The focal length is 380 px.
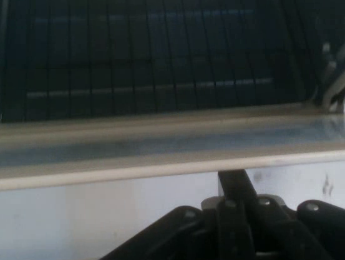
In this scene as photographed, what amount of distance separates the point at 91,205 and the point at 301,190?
9.06 inches

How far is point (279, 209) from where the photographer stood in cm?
13.3

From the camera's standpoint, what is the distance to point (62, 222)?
39.3cm

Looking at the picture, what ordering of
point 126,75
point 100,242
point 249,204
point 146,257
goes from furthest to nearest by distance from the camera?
point 126,75, point 100,242, point 249,204, point 146,257

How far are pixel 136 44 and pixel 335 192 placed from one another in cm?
29.0

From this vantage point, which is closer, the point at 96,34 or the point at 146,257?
the point at 146,257

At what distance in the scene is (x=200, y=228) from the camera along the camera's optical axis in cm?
13.1

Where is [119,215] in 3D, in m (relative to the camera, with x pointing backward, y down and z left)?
(-0.399, 0.091, 0.056)

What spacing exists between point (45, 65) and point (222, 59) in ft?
0.71

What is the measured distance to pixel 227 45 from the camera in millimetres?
482

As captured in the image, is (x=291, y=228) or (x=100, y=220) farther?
(x=100, y=220)

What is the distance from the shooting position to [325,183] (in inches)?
16.93

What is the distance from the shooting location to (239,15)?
1.642 ft

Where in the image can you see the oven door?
(152,148)

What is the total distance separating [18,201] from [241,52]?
0.31 meters

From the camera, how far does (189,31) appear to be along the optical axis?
488 millimetres

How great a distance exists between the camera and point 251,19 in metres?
0.50

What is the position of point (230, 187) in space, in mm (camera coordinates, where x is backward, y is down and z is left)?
(-153, 23, -24)
